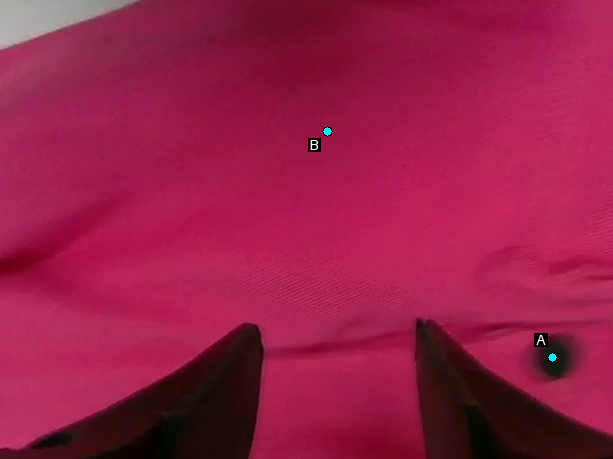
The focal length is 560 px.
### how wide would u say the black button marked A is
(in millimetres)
16 millimeters

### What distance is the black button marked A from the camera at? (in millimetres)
249 millimeters

